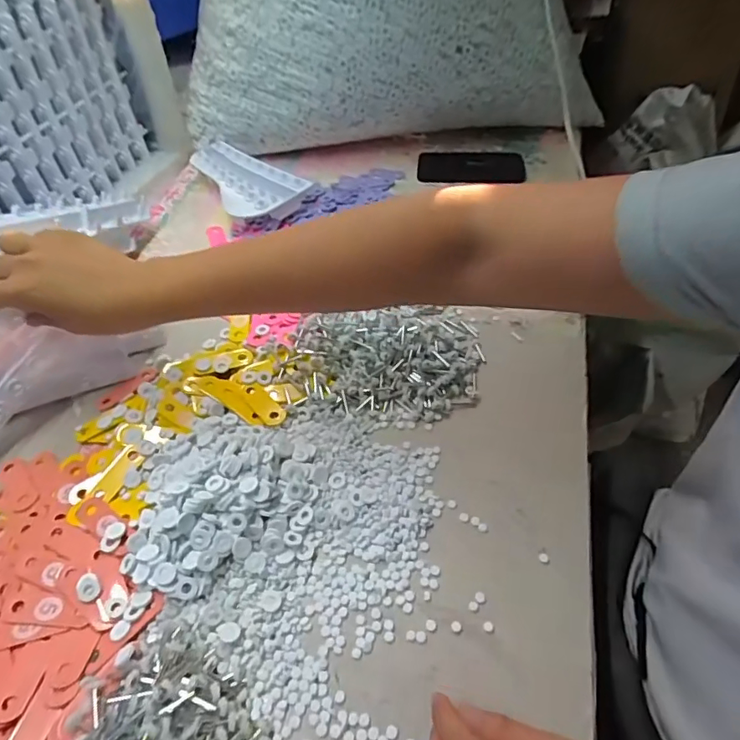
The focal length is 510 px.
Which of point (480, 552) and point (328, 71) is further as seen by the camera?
point (328, 71)

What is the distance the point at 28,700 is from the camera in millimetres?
353

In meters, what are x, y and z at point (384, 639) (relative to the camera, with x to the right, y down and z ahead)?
(0.011, 0.203, 0.383)

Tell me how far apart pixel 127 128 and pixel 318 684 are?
0.793m

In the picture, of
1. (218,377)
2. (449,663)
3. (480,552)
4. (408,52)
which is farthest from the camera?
(408,52)

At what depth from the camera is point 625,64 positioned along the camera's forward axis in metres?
1.119

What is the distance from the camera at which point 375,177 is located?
790 mm

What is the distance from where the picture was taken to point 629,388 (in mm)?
932

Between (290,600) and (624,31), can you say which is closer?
(290,600)

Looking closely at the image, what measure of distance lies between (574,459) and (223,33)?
2.474ft

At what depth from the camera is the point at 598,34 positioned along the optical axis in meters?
1.013

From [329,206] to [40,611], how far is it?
57.1 cm

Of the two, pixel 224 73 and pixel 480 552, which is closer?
pixel 480 552

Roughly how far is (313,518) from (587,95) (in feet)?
2.654

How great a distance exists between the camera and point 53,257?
1.345 feet

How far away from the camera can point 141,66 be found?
74.8 cm

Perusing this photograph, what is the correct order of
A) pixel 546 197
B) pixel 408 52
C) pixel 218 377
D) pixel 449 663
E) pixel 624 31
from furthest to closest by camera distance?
pixel 624 31 → pixel 408 52 → pixel 218 377 → pixel 449 663 → pixel 546 197

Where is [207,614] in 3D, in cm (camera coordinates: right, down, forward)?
(-12.6, 18.8, 39.3)

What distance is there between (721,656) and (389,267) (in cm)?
34.2

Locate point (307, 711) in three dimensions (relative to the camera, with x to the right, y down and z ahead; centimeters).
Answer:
(-4.4, 23.9, 35.7)

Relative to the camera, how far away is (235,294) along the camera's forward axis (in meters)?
0.400

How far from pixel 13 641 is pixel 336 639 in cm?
24.0

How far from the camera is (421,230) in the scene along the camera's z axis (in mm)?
354
